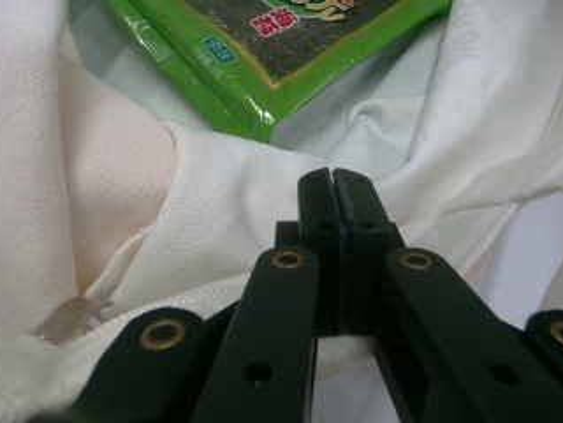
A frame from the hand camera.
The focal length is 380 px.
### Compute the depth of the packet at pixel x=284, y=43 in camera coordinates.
6.1 inches

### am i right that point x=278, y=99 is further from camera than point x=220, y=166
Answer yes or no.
yes

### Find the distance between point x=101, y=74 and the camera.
6.4 inches

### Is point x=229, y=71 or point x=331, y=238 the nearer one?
point x=331, y=238

